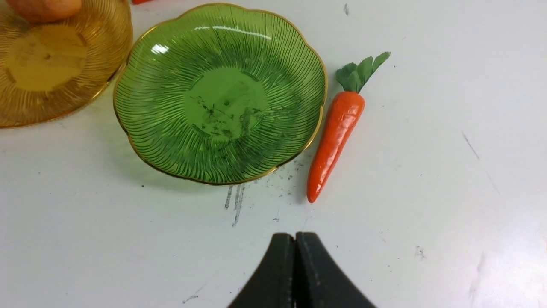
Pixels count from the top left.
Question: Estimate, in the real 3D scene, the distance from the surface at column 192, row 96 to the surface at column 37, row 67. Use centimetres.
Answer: 20.8 centimetres

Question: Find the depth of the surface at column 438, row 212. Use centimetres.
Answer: 45.3 centimetres

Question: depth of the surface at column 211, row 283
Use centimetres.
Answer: 41.6 centimetres

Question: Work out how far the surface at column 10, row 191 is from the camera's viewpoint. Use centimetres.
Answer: 44.9 centimetres

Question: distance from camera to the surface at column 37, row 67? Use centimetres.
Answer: 50.8 centimetres

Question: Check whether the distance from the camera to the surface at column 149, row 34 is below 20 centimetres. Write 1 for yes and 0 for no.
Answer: 0

